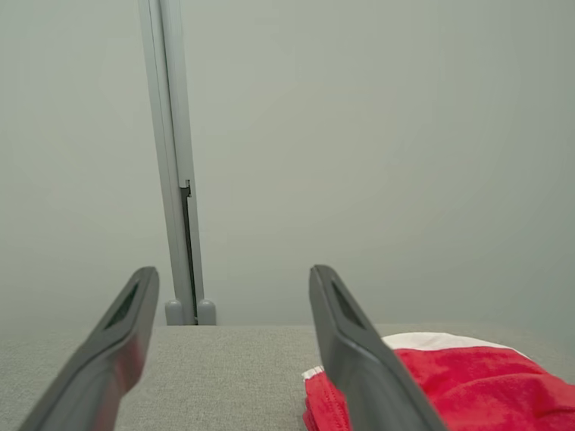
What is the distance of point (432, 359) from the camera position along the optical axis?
0.950 ft

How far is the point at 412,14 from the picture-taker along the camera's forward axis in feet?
2.296

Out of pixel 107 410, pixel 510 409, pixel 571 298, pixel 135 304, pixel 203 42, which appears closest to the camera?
pixel 107 410

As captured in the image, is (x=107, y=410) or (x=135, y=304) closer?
(x=107, y=410)

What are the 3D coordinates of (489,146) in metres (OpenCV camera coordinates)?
(0.360, -0.123, 0.745)

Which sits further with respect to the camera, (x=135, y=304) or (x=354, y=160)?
(x=354, y=160)

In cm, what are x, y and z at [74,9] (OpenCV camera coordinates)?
(-39.0, -38.2, 65.2)

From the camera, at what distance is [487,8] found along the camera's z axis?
2.316 ft

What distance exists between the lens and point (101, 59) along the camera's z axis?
2.206 feet

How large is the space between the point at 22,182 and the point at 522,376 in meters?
0.832

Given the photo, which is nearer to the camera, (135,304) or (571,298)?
(135,304)

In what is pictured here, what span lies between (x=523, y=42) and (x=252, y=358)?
70.7 cm

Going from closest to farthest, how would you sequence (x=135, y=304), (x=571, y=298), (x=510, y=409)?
(x=135, y=304) → (x=510, y=409) → (x=571, y=298)

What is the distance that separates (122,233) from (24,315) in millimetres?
306

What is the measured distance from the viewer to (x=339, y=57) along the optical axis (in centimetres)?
70.3

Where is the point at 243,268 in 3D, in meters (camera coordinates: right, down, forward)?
(-0.091, 0.107, 0.752)

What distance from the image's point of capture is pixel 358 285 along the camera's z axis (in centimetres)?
77.0

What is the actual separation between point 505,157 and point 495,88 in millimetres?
125

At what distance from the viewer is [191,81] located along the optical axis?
0.693 m

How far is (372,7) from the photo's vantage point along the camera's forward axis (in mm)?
694

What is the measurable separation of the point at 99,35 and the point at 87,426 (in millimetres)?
781

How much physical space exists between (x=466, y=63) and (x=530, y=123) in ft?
0.523

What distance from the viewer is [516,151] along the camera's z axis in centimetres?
74.8
